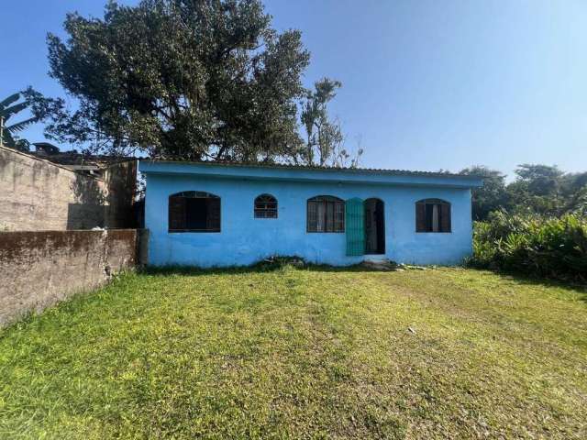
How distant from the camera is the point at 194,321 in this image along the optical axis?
12.3ft

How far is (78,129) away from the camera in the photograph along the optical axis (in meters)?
10.2

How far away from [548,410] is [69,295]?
20.0ft

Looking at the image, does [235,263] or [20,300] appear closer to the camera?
[20,300]

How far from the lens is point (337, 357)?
2.84 meters

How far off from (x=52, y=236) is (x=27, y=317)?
1.12 m

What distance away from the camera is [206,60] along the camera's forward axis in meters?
10.8

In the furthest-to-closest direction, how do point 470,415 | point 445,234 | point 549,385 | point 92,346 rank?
point 445,234, point 92,346, point 549,385, point 470,415

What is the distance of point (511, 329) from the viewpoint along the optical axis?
3.83 meters

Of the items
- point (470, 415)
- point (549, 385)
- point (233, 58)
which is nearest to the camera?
point (470, 415)

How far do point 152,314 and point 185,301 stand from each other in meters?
0.72

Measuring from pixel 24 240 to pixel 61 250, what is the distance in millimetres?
729

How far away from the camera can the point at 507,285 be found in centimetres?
655

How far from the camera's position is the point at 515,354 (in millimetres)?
3061

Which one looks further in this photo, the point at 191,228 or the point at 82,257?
the point at 191,228

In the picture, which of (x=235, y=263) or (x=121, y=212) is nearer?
(x=235, y=263)

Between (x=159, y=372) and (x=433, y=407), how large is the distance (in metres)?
2.44

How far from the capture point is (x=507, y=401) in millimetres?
2242

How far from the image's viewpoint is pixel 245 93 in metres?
11.3

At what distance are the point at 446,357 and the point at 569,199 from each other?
24348mm

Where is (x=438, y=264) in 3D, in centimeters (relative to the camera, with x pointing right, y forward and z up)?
(510, 921, -156)

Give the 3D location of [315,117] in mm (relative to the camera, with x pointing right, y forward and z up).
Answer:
(1713, 20875, 8125)

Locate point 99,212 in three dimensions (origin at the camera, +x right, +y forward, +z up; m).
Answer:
(-5.96, 8.07, 0.24)
